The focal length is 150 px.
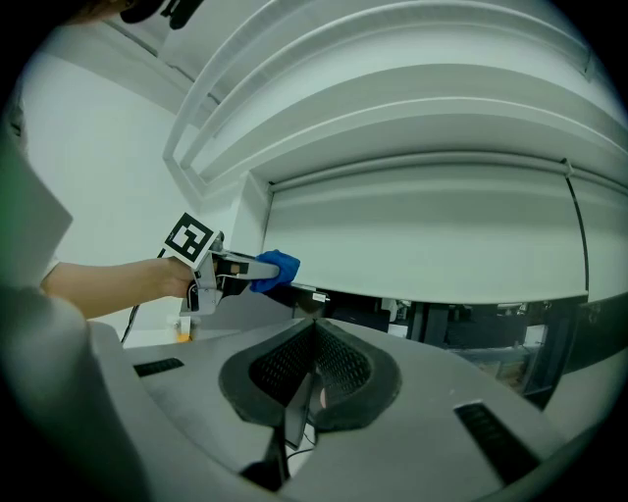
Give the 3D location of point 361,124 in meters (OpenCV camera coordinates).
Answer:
(0.185, -0.492, 0.478)

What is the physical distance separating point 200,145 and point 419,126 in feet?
4.558

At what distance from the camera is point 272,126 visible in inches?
28.17

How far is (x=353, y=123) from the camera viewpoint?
1.631ft

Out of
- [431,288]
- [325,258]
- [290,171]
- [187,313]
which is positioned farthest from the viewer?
[290,171]

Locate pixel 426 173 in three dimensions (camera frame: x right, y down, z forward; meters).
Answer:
(0.482, -0.323, 0.517)

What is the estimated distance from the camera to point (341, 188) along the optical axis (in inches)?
28.24

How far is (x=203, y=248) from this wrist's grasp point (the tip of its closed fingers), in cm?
16.9

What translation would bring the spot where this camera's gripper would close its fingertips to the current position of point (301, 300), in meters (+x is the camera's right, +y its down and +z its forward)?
(-0.015, 0.035, 0.130)

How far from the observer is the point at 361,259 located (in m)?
0.597

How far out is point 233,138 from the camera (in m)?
0.888

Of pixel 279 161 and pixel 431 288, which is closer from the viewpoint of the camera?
pixel 431 288

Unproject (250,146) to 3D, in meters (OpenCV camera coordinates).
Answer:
(-0.446, -0.699, 0.867)

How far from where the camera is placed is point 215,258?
0.197 meters

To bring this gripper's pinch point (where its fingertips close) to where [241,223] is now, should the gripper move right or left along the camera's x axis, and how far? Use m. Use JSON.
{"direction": "left", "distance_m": 0.423}

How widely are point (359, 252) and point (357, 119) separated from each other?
0.567m

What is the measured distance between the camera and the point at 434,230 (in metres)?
0.472

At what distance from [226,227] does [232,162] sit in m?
0.634

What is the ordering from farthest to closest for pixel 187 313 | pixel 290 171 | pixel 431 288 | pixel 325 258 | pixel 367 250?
1. pixel 290 171
2. pixel 325 258
3. pixel 367 250
4. pixel 431 288
5. pixel 187 313

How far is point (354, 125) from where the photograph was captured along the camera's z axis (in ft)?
1.618

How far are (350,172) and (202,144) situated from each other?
1.119m

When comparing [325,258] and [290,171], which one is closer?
[325,258]

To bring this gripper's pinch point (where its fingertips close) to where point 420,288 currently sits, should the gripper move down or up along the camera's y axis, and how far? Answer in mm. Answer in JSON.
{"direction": "down", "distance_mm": 96}

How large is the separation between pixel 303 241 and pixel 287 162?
1.484 feet

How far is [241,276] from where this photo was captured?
22.2cm

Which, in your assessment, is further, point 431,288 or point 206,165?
point 206,165

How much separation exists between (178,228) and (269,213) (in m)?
0.845
